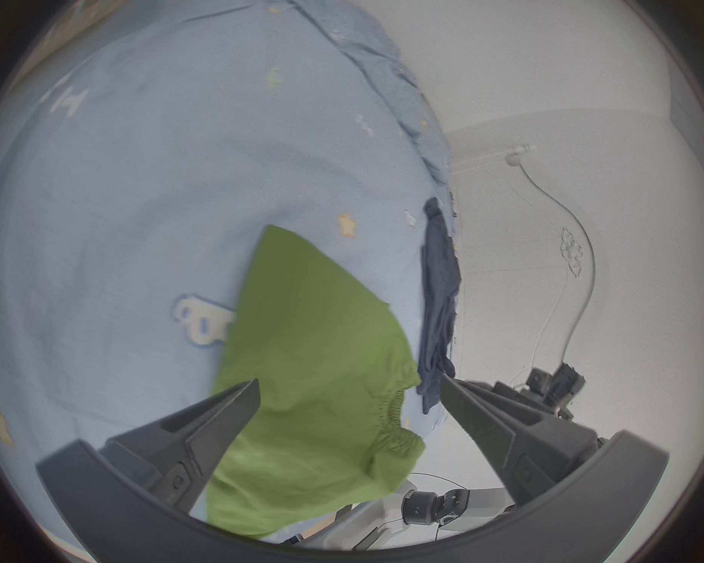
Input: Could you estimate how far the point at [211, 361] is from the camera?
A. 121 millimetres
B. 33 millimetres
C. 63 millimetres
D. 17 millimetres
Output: A.
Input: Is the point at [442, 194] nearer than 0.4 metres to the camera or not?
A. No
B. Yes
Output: A.
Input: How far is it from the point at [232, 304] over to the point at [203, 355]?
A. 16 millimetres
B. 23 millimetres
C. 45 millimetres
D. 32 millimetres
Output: C.
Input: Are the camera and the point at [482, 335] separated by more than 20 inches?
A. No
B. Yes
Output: B.
